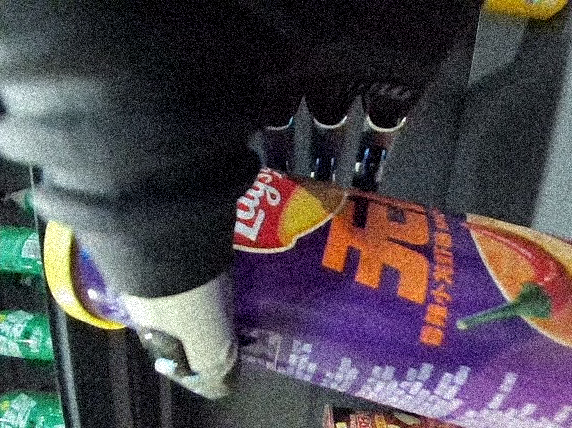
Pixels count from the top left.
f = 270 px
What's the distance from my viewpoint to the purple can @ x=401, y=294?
About 3.6 inches
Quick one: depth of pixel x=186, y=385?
About 3.3 inches
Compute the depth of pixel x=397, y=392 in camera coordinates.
About 3.8 inches
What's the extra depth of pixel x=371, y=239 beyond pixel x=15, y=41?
About 2.5 inches
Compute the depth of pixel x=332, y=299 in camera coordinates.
About 3.6 inches
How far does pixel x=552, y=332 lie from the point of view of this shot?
About 3.4 inches
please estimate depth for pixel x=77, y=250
About 4.0 inches
